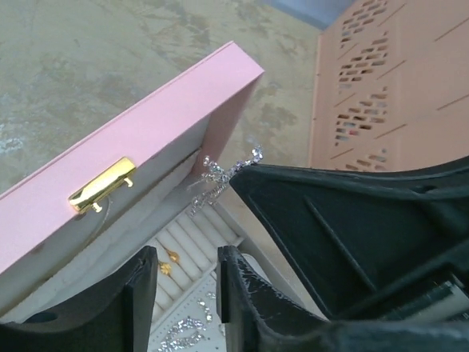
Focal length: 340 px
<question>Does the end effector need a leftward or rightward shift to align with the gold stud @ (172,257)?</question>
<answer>left</answer>
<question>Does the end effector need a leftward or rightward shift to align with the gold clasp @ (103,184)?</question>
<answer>left</answer>
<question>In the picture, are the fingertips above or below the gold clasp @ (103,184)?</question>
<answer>below</answer>
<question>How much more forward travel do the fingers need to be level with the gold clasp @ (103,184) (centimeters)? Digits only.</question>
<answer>2.5</answer>
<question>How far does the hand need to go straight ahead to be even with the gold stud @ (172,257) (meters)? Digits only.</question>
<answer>0.100</answer>
